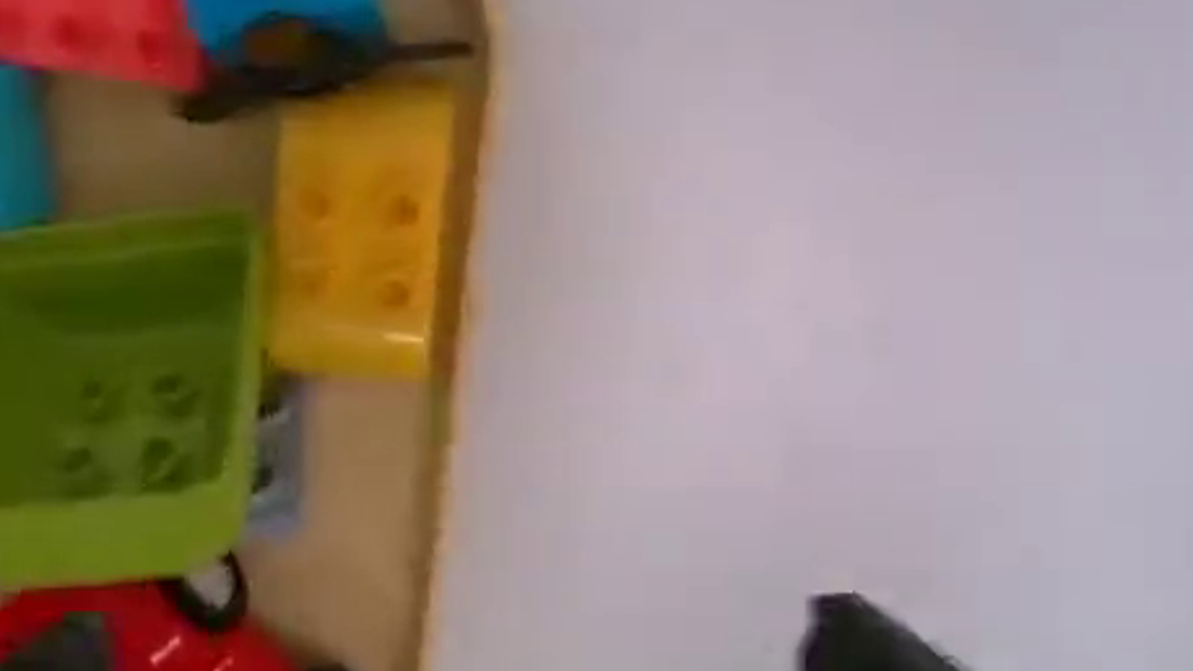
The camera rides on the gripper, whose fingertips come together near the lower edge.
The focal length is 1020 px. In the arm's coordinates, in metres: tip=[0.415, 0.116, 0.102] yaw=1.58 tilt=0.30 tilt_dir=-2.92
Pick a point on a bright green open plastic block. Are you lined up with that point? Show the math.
Bright green open plastic block: pixel (74, 394)
Going straight down, the gripper lands at: (501, 357)
Gap right in the image ≈ -0.079 m
Gap up in the image ≈ 0.001 m
Image right, in the arm's axes = (cos(yaw), sin(yaw)) = (cos(1.58), sin(1.58)) = (-0.009, 1.000)
Image up, in the arm's axes = (-sin(yaw), cos(yaw)) = (-1.000, -0.009)
Move = gap right × image right + gap up × image up = -0.079 × (-0.009, 1.000) + 0.001 × (-1.000, -0.009) = (0.000, -0.079) m
Goal = tip + move = (0.415, 0.116) + (0.000, -0.079) = (0.415, 0.037) m
Distance to move = √(0.000² + (-0.079)²) = 0.079 m
Lined up (within 0.02 m)? 0.079 ≥ 0.02, so no
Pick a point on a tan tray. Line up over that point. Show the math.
Tan tray: pixel (432, 425)
Going straight down, the gripper lands at: (501, 357)
Gap right in the image ≈ -0.015 m
Gap up in the image ≈ -0.014 m
Image right, in the arm's axes = (cos(yaw), sin(yaw)) = (cos(1.58), sin(1.58)) = (-0.009, 1.000)
Image up, in the arm's axes = (-sin(yaw), cos(yaw)) = (-1.000, -0.009)
Move = gap right × image right + gap up × image up = -0.015 × (-0.009, 1.000) + (-0.014) × (-1.000, -0.009) = (0.014, -0.015) m
Goal = tip + move = (0.415, 0.116) + (0.014, -0.015) = (0.429, 0.101) m
Distance to move = √(0.014² + (-0.015)²) = 0.021 m
Lined up to begin with (within 0.02 m)? 0.021 ≥ 0.02, so no
